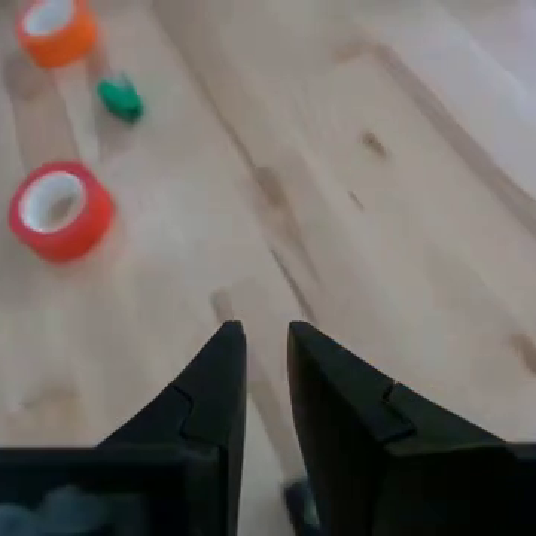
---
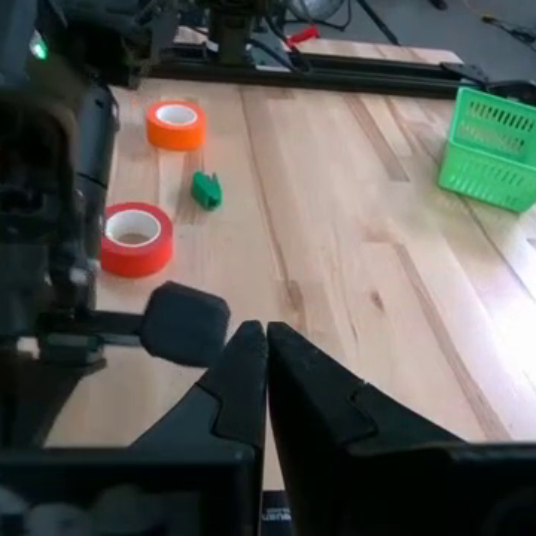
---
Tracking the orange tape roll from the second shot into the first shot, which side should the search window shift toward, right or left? left
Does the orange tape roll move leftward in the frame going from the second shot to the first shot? yes
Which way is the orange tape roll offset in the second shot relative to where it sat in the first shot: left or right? right
